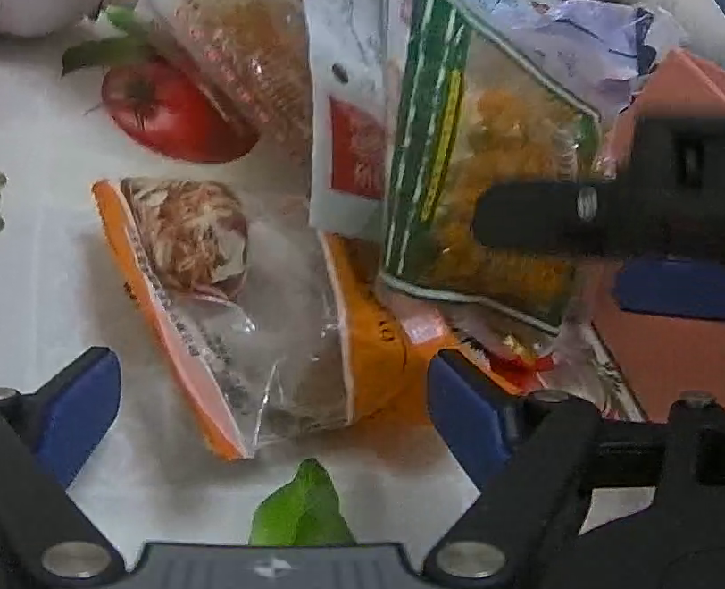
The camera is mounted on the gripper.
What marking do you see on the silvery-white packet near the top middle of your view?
It has a red rectangular block with pale markings on it.
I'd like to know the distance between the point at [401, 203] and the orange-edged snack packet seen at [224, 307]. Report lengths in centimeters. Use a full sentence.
As the crow flies, the point at [401, 203] to the orange-edged snack packet seen at [224, 307] is 6.2 cm.
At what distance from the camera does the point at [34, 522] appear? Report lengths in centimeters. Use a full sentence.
From where the picture was taken, the point at [34, 522] is about 6.6 cm away.
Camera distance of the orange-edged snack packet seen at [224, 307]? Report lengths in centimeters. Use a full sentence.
The depth at the orange-edged snack packet seen at [224, 307] is 16.1 cm.
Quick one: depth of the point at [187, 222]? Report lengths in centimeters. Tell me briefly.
The depth at the point at [187, 222] is 16.2 cm.
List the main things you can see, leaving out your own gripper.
Several plastic packets, a red tomato-like item, green leaf-like pieces
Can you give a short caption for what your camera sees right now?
Gripper over food packets on a white surface
